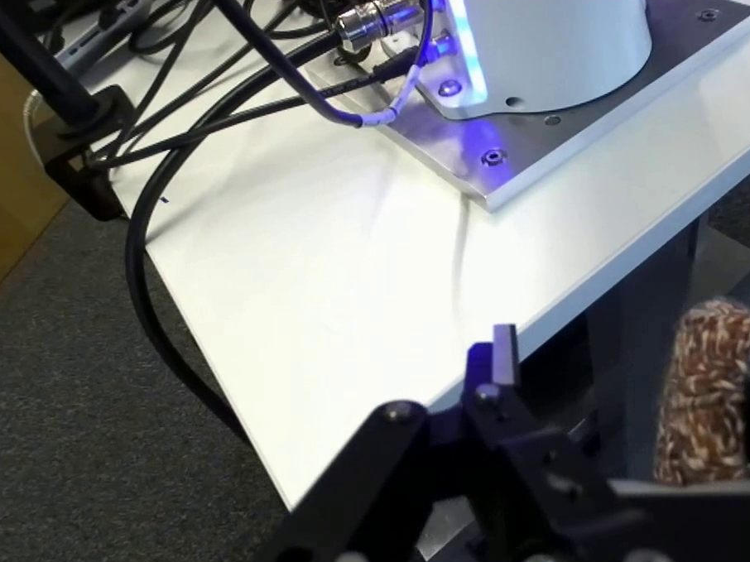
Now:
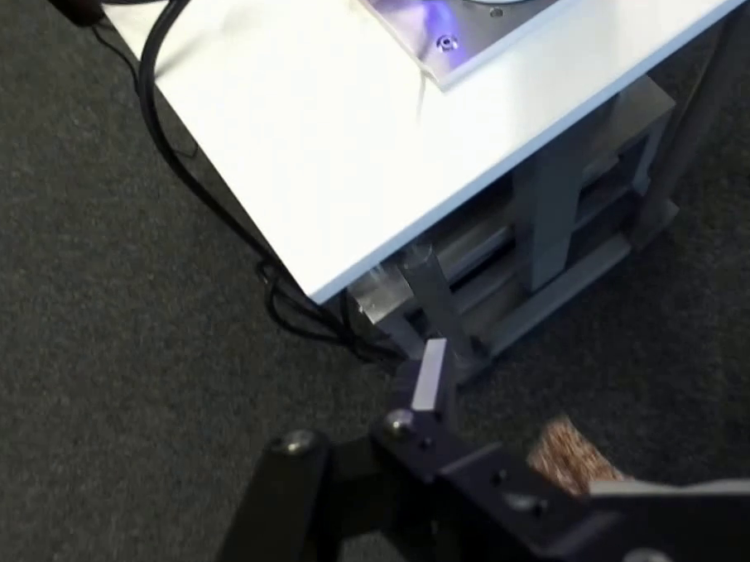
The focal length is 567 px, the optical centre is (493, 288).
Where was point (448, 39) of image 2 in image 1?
[495, 153]
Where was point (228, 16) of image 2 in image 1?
[241, 174]
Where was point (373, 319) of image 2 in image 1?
[428, 555]
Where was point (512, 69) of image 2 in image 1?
[581, 178]
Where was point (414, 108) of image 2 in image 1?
[456, 236]
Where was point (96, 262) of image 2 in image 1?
[128, 504]
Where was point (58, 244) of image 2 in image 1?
[93, 486]
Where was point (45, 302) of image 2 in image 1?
[64, 557]
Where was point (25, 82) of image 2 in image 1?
[99, 324]
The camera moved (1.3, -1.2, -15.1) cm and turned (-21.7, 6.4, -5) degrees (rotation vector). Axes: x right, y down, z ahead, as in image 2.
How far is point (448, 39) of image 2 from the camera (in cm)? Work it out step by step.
Same point in image 1: (495, 153)
Lens distortion: small
Without the rotation = (495, 153) rotated by (21.7, -6.4, 5) degrees = (450, -114)
Disparity in y = -114 − 39 = -153 px
Pixels from centre = -114 − 288 = -402 px
Depth = (focal length × move down − pixels from centre × move ahead) / disparity = (567 × (-1.2) − (-402) × (-15.1)) / (-153) = (-680.4 − 6070.2) / (-153) = -6750.6 / (-153) = 44.1 cm
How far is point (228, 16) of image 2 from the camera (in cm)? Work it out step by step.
Same point in image 1: (241, 174)
Lens distortion: small
Without the rotation = (241, 174) rotated by (21.7, -6.4, 5) degrees = (128, -132)
Disparity in y = -132 − 16 = -148 px
Pixels from centre = -132 − 288 = -420 px
Depth = (focal length × move down − pixels from centre × move ahead) / disparity = (567 × (-1.2) − (-420) × (-15.1)) / (-148) = (-680.4 − 6342) / (-148) = -7022.4 / (-148) = 47.4 cm
